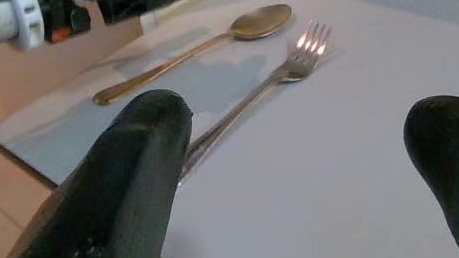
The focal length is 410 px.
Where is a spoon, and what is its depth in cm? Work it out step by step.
Pixel: (258, 24)
Opposite edges: (95, 94), (291, 10)
Span in the image = √((291 − 95)² + (94 − 10)²) = 213 px
Physical span ≈ 18.5 cm
Distance from the camera = focal length × physical span ÷ span in the image = 410 × 18.5 ÷ 213 = 35.6 cm
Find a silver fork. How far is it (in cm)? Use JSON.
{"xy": [305, 56], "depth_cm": 31.6}
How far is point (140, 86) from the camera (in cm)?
30.8
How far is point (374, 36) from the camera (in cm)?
35.0
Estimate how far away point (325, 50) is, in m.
0.330
